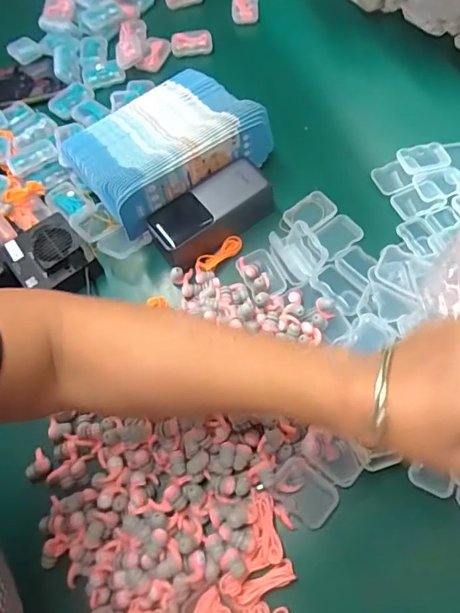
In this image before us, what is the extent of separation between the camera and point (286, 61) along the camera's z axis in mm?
721

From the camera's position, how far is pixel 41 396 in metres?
0.310

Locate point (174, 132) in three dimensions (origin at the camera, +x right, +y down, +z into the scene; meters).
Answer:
(-0.059, -0.187, 0.509)

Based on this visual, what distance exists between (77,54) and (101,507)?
60.9 centimetres

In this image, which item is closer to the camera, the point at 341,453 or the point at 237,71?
the point at 341,453

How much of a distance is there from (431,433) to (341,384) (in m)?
0.052

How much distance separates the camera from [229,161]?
1.675 feet

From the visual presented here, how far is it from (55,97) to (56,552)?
0.538 m

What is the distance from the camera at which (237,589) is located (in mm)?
383

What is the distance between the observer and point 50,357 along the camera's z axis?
0.305 m

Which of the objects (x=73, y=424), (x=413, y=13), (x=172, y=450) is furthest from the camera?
(x=413, y=13)

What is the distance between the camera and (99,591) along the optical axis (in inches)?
15.61

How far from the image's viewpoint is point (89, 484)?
0.431 meters

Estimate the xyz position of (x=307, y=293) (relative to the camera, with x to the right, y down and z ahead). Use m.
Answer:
(0.082, -0.015, 0.503)

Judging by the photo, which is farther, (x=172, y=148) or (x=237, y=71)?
(x=237, y=71)

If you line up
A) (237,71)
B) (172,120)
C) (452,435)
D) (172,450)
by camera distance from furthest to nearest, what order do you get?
(237,71)
(172,120)
(172,450)
(452,435)

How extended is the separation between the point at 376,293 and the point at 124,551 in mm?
302

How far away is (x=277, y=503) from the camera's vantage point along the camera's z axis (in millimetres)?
403

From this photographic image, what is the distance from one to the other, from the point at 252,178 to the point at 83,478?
320mm

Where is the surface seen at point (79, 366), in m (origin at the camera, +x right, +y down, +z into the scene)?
(-0.090, 0.035, 0.303)

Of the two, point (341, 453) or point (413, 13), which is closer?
point (341, 453)

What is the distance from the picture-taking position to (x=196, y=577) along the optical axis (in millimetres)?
385

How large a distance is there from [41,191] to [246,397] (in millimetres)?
398
